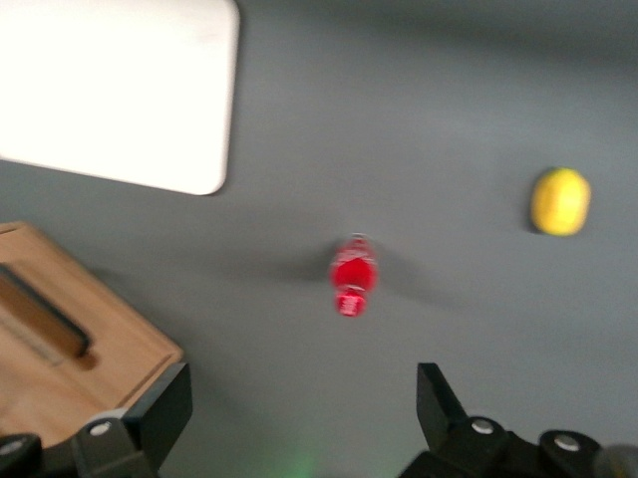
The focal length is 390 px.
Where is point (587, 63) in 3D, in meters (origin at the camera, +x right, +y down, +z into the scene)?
(0.323, -0.216, 0.465)

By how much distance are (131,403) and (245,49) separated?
0.502m

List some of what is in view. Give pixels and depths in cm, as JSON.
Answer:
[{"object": "tray", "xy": [121, 90], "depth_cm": 54.1}, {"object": "cabinet", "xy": [75, 363], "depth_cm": 50.2}]

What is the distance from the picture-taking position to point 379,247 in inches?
22.06

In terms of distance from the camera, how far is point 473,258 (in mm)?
549

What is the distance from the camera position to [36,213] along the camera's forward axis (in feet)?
2.013

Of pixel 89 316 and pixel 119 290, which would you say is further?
pixel 119 290

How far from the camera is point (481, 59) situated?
478mm

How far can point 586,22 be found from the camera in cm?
45.4

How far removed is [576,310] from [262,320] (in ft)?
1.542

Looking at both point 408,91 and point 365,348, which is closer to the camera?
point 408,91

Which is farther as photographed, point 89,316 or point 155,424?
point 89,316

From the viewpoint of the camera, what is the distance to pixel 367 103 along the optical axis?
1.668ft

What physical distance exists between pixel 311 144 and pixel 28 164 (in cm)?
44.7

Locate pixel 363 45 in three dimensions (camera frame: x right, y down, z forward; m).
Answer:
(0.051, -0.249, 0.490)

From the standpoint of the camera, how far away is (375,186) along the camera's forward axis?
53.7cm

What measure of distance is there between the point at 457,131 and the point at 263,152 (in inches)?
10.40

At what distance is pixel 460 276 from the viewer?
0.558 metres
